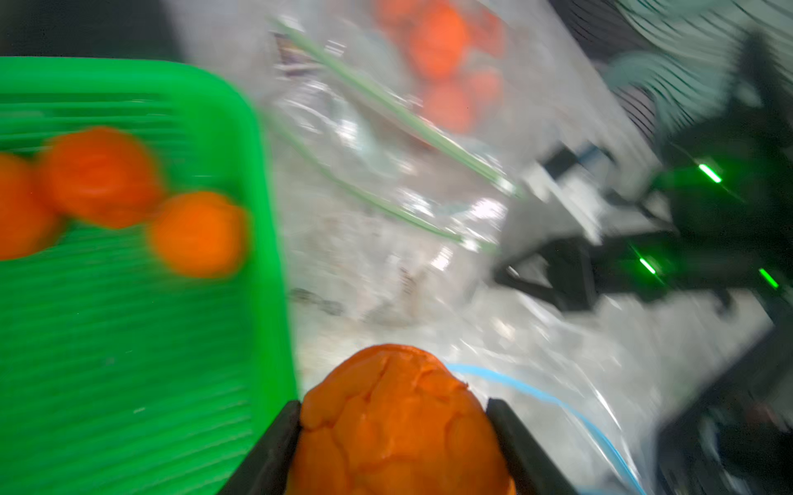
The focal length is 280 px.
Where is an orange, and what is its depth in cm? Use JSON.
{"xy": [397, 432], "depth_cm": 6.5}
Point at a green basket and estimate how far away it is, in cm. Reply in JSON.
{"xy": [147, 372], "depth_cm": 23.0}
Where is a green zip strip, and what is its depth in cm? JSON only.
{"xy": [406, 217], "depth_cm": 33.1}
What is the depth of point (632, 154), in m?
0.480
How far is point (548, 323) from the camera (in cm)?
33.7
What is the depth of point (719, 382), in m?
0.362
